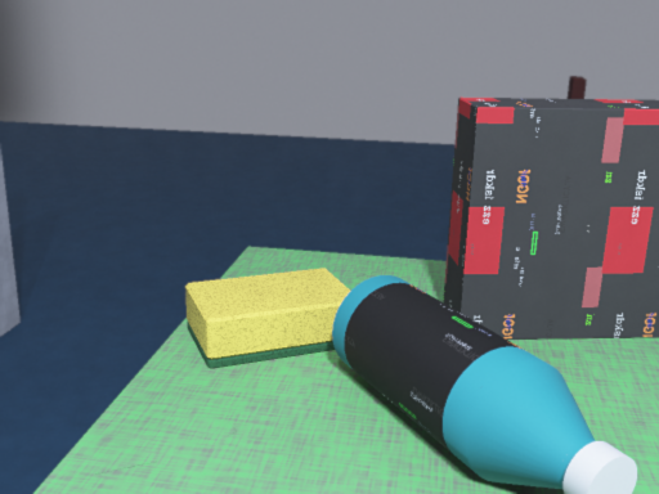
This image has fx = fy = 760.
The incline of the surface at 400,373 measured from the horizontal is 78 deg.
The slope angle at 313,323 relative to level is 90 deg.
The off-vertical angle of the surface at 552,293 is 0 deg.
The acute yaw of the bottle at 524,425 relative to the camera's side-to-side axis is 62 deg.
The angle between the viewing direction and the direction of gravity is 72 deg.
